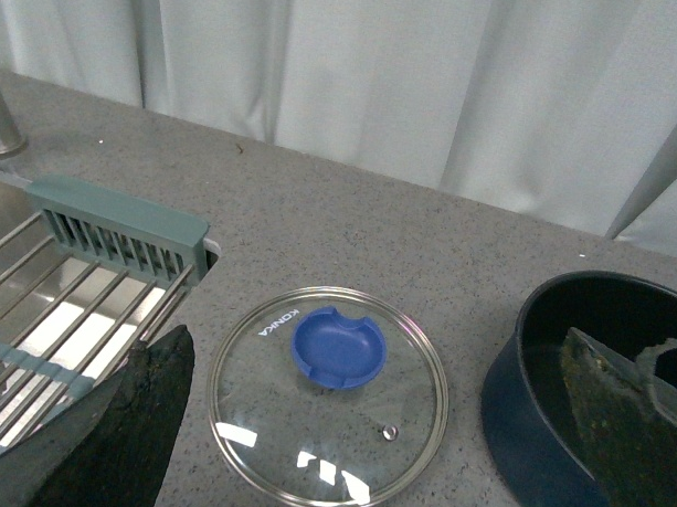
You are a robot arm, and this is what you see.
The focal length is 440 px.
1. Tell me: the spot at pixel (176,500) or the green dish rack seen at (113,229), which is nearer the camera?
The spot at pixel (176,500) is closer.
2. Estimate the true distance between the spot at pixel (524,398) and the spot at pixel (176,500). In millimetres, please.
It's about 210 millimetres.
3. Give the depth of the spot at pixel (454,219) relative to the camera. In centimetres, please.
Roughly 47.8 centimetres from the viewpoint.
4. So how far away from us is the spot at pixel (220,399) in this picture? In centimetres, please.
Around 29.9 centimetres.
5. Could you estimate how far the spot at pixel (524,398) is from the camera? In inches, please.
Roughly 9.8 inches from the viewpoint.
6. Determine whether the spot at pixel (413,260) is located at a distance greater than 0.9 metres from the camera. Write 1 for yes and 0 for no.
0
